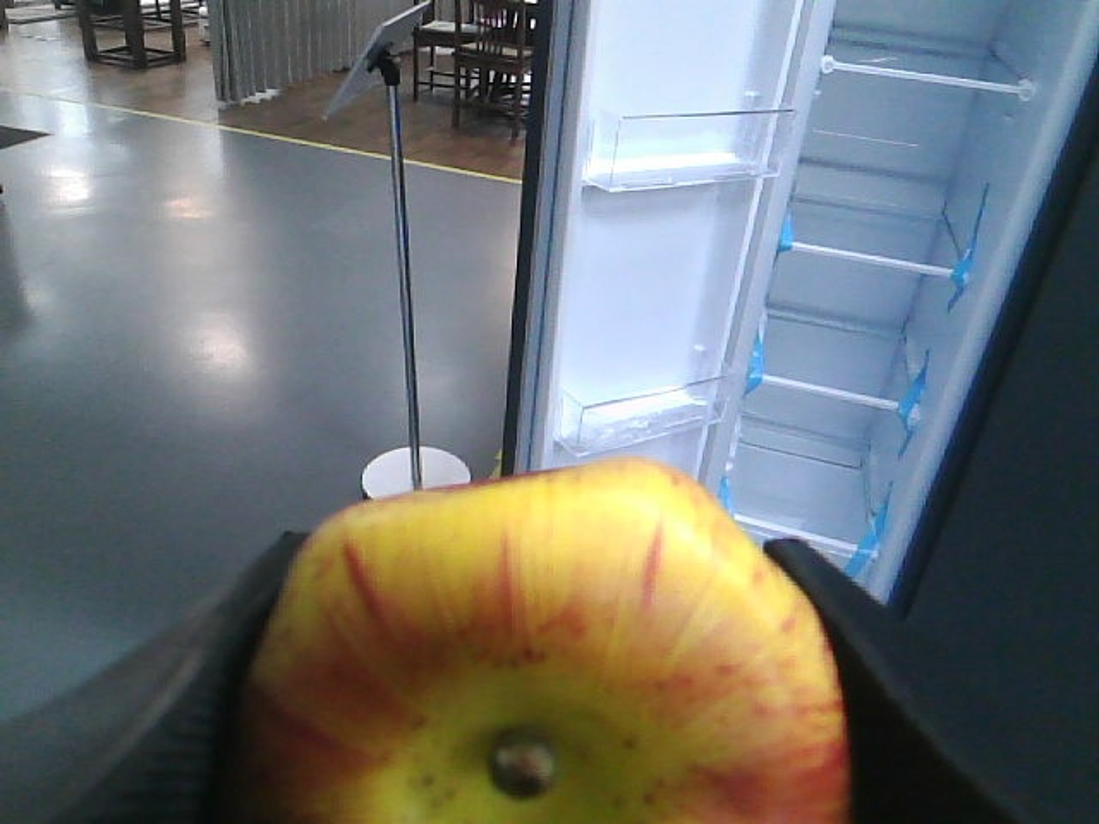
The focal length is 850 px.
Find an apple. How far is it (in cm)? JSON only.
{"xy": [567, 644], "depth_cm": 8.3}
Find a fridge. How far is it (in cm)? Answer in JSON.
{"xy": [787, 196], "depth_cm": 127.1}
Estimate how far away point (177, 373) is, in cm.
261.8
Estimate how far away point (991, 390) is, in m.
1.25
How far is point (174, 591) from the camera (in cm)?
183.3
